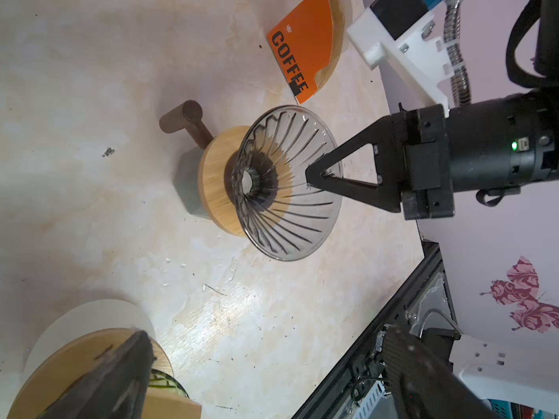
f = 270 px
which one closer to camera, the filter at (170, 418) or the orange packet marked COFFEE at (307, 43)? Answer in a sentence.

The nearer one is the filter.

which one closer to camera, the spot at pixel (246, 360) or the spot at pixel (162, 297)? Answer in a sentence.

The nearer one is the spot at pixel (162, 297).

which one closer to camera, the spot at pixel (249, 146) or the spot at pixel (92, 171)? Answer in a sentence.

The nearer one is the spot at pixel (249, 146).

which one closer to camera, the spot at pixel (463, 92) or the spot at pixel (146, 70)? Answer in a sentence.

The nearer one is the spot at pixel (463, 92).

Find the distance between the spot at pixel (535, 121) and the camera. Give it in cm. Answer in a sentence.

That's 16.3 cm.

